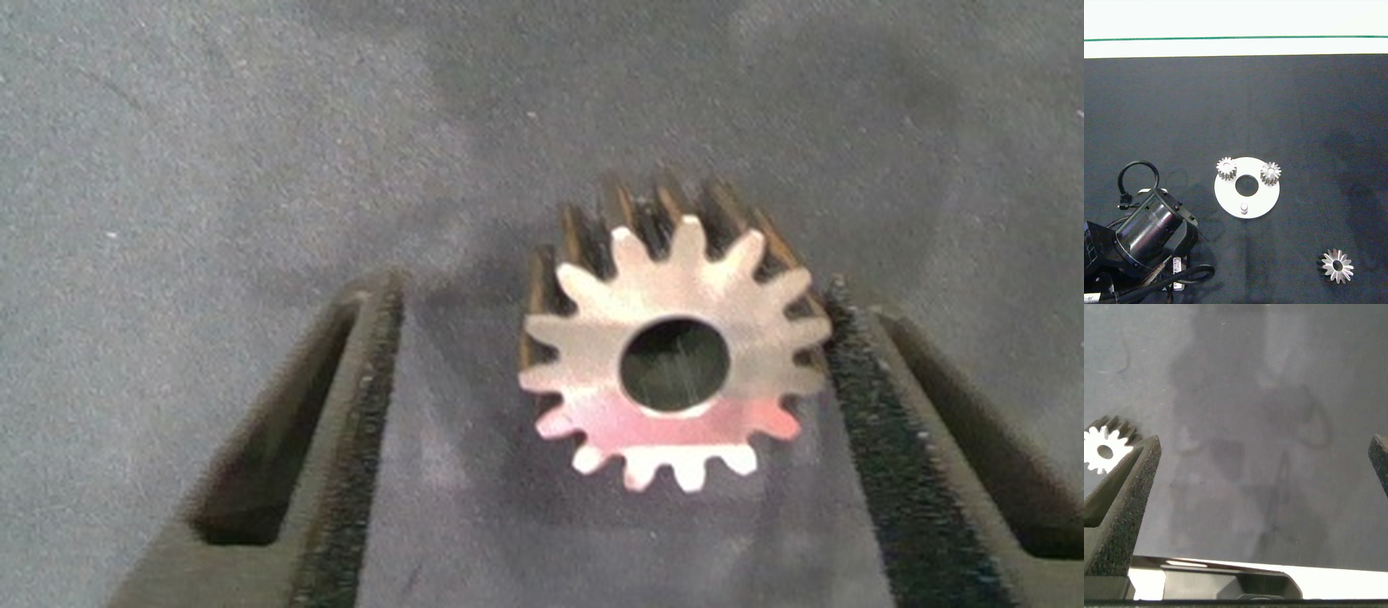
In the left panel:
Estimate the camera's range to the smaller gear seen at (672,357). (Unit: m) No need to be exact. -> 0.12 m.
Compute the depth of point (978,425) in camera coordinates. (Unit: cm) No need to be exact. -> Depth: 10 cm.
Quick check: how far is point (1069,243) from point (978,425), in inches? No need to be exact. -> About 2 in apart.
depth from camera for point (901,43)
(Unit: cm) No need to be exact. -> I'd say 12 cm.
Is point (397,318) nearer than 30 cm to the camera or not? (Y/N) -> Y.
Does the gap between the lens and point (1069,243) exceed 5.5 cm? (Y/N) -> Y.
